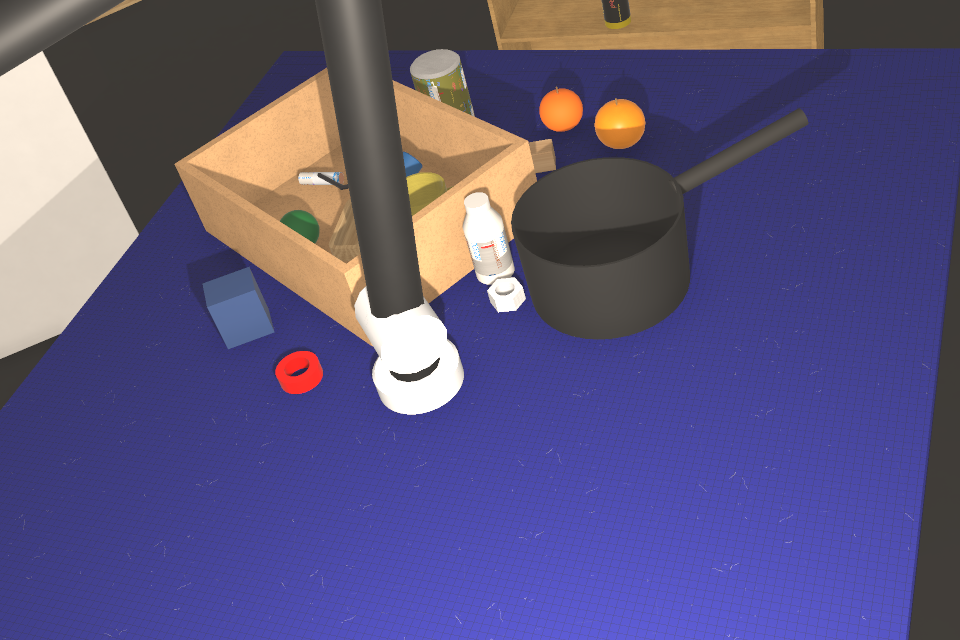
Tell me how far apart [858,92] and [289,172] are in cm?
81.3

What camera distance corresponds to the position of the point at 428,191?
1561 millimetres

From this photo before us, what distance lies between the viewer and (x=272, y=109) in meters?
1.69

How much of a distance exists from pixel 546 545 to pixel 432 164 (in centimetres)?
69.7

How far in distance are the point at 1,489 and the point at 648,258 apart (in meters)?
0.81

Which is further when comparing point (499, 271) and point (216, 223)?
point (216, 223)

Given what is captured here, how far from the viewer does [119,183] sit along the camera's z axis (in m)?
3.37

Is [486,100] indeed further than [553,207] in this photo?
Yes

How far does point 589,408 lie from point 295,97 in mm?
693

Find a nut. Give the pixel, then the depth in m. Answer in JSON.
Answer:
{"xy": [502, 297], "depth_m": 1.438}

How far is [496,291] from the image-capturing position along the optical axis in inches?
57.36

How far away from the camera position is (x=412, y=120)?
1668mm

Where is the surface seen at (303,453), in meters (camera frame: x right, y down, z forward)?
(-0.200, 0.152, 1.349)

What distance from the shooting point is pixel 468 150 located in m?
1.60

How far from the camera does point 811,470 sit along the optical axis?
118.3 centimetres

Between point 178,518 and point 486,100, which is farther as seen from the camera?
point 486,100

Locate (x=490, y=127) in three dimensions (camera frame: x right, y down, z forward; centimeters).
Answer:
(1.4, -24.8, 153.0)

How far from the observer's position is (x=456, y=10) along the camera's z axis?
368.8 centimetres
